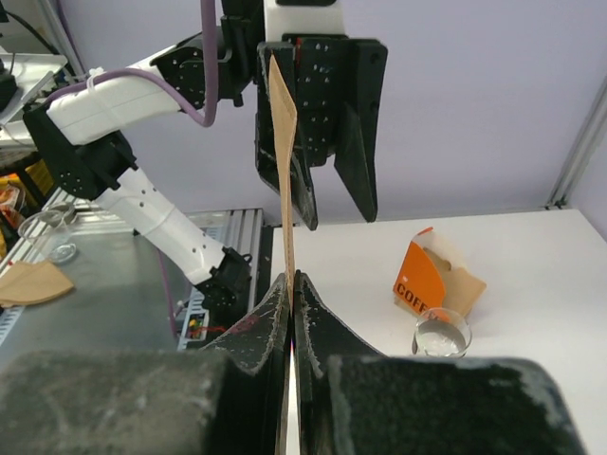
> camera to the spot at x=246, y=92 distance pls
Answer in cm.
73.2
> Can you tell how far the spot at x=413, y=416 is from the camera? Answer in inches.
1.2
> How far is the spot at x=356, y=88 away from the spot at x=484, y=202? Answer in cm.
78.4
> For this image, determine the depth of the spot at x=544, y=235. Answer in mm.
798
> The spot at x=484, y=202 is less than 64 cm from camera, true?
No
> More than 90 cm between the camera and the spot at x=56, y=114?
No
